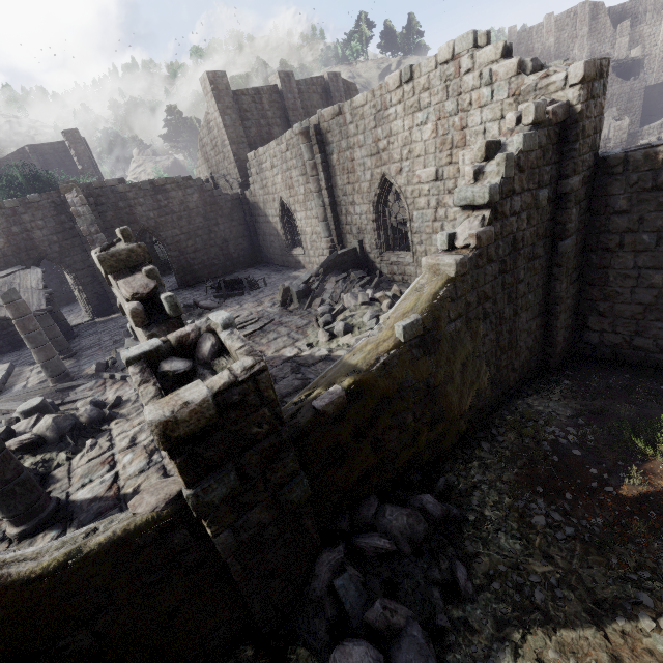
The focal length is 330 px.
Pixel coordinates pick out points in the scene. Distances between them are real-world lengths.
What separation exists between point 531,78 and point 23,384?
1837 centimetres

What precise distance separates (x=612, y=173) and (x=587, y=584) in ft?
28.9

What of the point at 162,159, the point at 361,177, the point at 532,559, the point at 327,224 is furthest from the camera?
the point at 162,159

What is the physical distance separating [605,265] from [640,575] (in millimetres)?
7288

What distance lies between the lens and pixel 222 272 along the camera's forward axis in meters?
23.3

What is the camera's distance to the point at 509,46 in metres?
8.32

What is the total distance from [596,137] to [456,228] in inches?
175

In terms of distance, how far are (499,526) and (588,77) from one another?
30.4ft

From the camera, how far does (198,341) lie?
14.9 ft

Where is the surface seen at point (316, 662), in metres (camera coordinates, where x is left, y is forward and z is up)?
(0.22, 4.79, -4.78)

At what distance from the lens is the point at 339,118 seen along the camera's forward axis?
513 inches

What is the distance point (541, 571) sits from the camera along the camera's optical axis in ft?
17.5

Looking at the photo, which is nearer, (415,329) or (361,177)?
(415,329)

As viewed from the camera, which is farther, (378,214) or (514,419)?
(378,214)

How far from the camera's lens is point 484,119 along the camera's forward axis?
897 centimetres

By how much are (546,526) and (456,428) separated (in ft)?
7.53

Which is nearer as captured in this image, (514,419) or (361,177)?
(514,419)

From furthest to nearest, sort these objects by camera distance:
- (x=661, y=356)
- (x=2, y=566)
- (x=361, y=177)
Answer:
(x=361, y=177) > (x=661, y=356) > (x=2, y=566)

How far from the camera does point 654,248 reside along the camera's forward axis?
8.20 m

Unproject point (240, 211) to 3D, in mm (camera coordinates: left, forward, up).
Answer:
(6302, 23047, 8318)

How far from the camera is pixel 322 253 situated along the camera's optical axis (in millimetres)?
16484

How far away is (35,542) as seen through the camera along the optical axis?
5445mm

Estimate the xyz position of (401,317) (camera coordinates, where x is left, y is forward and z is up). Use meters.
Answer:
(-1.35, 6.39, 0.27)
